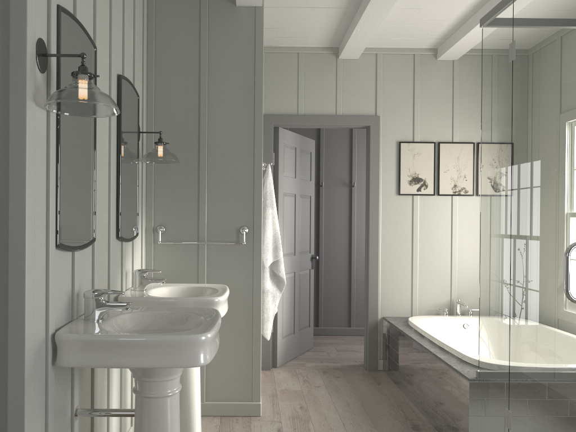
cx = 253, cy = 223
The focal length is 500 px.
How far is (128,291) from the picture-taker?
2682mm

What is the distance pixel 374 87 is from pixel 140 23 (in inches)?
84.5

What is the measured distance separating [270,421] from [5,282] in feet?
7.15

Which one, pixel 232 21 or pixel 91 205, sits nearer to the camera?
pixel 91 205

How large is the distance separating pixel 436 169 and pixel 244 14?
2.15 metres

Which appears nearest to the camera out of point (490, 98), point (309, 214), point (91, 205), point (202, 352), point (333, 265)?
point (202, 352)

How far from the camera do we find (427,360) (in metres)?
3.23

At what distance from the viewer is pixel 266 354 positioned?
168 inches

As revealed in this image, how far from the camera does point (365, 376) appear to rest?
13.5 ft

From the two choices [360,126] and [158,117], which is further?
[360,126]

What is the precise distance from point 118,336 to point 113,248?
0.90m

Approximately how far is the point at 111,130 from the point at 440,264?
3.11 meters

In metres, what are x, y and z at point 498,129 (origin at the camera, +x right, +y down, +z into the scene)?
(1.20, -0.46, 2.43)

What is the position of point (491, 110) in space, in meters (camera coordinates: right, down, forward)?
(1.20, -0.57, 2.50)

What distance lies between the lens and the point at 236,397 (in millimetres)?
3270

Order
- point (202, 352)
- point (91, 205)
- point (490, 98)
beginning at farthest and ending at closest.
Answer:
point (490, 98) > point (91, 205) > point (202, 352)

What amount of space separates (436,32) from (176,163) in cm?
234

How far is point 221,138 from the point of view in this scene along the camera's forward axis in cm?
326

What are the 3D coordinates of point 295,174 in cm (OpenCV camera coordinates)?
(40, -46, 464)

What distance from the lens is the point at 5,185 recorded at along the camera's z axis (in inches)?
58.7

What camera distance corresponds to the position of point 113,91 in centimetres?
240

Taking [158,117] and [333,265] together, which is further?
[333,265]

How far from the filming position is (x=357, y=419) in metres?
3.22
